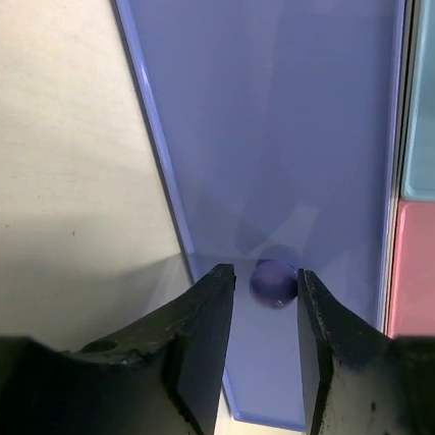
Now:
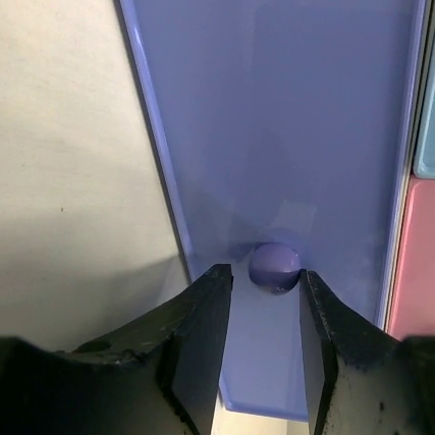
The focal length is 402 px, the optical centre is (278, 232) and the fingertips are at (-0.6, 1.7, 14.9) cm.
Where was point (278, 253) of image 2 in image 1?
[279, 269]
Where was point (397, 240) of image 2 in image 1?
[391, 254]
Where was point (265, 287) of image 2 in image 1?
[266, 302]
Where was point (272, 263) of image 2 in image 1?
[273, 277]
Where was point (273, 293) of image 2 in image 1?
[274, 308]
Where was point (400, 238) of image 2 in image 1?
[394, 254]
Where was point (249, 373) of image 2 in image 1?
[254, 386]
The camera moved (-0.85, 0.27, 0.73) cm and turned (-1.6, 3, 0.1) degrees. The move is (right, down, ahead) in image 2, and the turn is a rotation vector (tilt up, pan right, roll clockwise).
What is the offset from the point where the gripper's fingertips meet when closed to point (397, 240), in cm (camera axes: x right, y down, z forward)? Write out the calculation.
Match in image 1: (391, 254)
Lens distortion: small
With the camera's turn undone = (391, 254) rotated by (1.6, -3, -0.1) degrees = (369, 242)
Parallax in x = 369 - 397 = -28 px
Pixels from centre = 369 - 278 = 91 px
Depth = (focal length * move right - pixels from centre * move ahead) / parallax = (402 * (-0.85) - 91 * 0.73) / (-28) = (-341.7 - 66.43) / (-28) = -408.13 / (-28) = 14.6 cm
Right of the camera = (x - centre x) * depth / focal length = (397 - 278) * 14.6 / 402 = 4.3 cm
Down from the camera = (y - centre y) * depth / focal length = (240 - 232) * 14.6 / 402 = 0.3 cm
From the fingertips = (right, down, depth) - fingertips = (4.3, 0.3, 14.6) - (-0.6, 1.7, 14.9) = (4.9, -1.4, -0.3) cm
Would the fingertips close on that exact spot? maybe
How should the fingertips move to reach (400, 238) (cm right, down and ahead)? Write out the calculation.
Match in image 1: (394, 254)
Lens distortion: small
With the camera's turn undone = (394, 254) rotated by (1.6, -3, -0.1) degrees = (371, 242)
Parallax in x = 371 - 400 = -29 px
Pixels from centre = 371 - 278 = 93 px
Depth = (focal length * move right - pixels from centre * move ahead) / parallax = (402 * (-0.85) - 93 * 0.73) / (-29) = (-341.7 - 67.89) / (-29) = -409.59 / (-29) = 14.1 cm
Right of the camera = (x - centre x) * depth / focal length = (400 - 278) * 14.1 / 402 = 4.3 cm
Down from the camera = (y - centre y) * depth / focal length = (238 - 232) * 14.1 / 402 = 0.2 cm
From the fingertips = (right, down, depth) - fingertips = (4.3, 0.2, 14.1) - (-0.6, 1.7, 14.9) = (4.9, -1.5, -0.8) cm
Would the fingertips close on that exact spot? maybe
